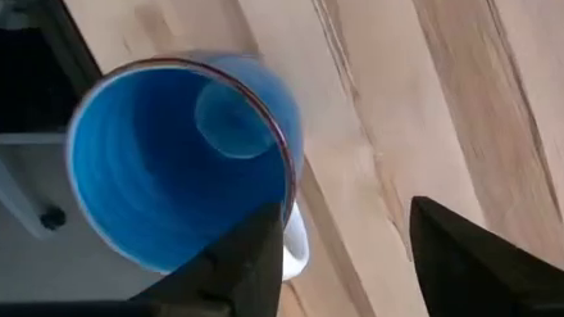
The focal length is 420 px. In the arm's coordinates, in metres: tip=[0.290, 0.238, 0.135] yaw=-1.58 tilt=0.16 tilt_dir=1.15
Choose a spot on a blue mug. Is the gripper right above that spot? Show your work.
Blue mug: at (178, 157)
Spot straight below the gripper: (364, 106)
Gap right in the picture ≈ -0.100 m
Gap up in the picture ≈ -0.024 m
Picture right, in the arm's axes = (cos(yaw), sin(yaw)) = (cos(-1.58), sin(-1.58)) = (-0.009, -1.000)
Picture up, in the arm's axes = (-sin(yaw), cos(yaw)) = (1.000, -0.009)
Move = gap right * picture right + gap up * picture up = -0.100 * (-0.009, -1.000) + (-0.024) * (1.000, -0.009) = (-0.023, 0.100) m
New position = tip + move = (0.290, 0.238) + (-0.023, 0.100) = (0.267, 0.338) m
Length of the move = sqrt((-0.023)^2 + 0.100^2) = 0.103 m
Lined up (within 0.02 m)? 0.103 >= 0.02, so no
